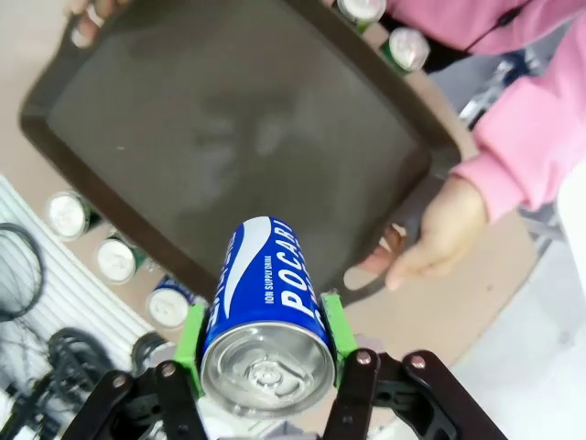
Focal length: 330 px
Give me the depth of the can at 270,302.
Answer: ~11.4 cm
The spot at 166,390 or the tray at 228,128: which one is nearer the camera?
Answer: The spot at 166,390
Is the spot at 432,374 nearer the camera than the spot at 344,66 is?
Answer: Yes
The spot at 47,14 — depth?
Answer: ~35.2 cm
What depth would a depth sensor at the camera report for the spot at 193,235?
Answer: ~32.4 cm
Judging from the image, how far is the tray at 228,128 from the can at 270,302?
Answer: ~23.4 cm
